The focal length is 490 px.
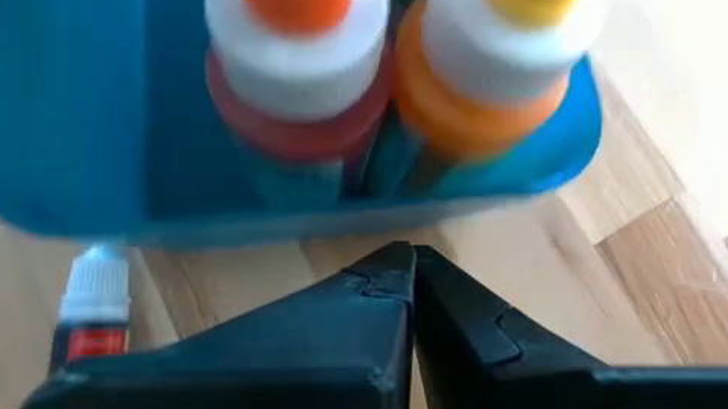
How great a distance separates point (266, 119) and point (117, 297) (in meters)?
0.085

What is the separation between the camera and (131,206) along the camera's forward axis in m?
0.151

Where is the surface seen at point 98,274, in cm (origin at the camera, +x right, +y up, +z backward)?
(-7.4, -1.9, -13.8)

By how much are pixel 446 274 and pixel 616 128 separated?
12.8cm

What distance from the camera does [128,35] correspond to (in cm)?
16.5

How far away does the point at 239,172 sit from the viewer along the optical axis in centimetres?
16.1

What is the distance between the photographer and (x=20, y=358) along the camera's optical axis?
145 mm

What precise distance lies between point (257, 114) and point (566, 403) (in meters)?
0.063

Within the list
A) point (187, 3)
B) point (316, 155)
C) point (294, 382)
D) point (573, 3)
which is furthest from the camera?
point (187, 3)

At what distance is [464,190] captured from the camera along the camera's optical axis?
0.113m

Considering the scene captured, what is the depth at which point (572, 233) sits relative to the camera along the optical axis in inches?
6.65

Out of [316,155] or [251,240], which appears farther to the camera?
[251,240]

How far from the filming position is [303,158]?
9.2 centimetres

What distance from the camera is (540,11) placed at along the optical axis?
0.069m

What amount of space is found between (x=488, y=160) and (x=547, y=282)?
80 millimetres

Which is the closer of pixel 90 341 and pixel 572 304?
pixel 90 341

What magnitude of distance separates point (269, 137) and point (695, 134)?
0.565 feet

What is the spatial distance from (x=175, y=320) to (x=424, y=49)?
0.113m

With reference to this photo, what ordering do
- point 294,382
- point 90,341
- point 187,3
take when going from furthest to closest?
point 187,3 → point 90,341 → point 294,382

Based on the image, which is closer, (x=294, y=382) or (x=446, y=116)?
(x=294, y=382)

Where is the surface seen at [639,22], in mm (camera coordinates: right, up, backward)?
(111, 74, -193)

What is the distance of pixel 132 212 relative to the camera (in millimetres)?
151

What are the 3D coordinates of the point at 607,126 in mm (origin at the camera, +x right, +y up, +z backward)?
(90, 29, -180)
